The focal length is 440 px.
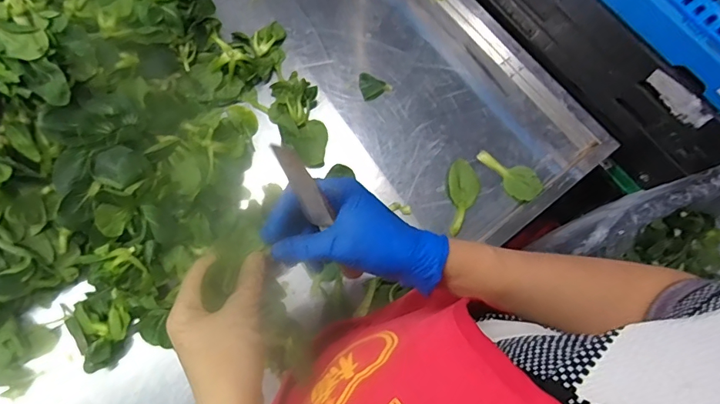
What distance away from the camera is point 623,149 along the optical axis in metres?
0.599

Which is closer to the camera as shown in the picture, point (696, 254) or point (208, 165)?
point (208, 165)

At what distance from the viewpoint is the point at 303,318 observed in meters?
0.536

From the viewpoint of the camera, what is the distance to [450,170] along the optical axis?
0.593 meters

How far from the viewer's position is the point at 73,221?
42.2cm

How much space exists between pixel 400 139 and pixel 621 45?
0.877 feet

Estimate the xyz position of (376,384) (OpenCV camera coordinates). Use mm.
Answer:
(9, 122, 298)

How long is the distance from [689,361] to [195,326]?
0.293 metres

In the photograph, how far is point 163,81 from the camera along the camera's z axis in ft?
1.778

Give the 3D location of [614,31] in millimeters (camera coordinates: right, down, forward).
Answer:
(276, -187, 507)

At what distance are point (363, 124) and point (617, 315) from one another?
1.213 feet

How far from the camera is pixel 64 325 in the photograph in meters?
0.516

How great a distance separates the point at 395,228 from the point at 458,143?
0.907 ft

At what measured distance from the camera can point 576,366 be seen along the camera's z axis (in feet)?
0.693

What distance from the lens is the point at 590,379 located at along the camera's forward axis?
0.204 meters

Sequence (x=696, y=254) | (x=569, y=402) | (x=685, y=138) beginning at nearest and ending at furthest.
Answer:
(x=569, y=402)
(x=685, y=138)
(x=696, y=254)

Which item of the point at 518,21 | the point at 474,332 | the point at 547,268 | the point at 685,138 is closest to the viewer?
the point at 474,332

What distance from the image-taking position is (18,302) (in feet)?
1.684

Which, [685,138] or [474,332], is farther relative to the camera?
[685,138]

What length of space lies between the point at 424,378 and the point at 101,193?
375 mm

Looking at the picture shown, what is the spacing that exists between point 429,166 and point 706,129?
0.958ft

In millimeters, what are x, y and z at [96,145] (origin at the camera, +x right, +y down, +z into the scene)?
(-282, -61, 451)

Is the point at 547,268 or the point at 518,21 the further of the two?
the point at 518,21
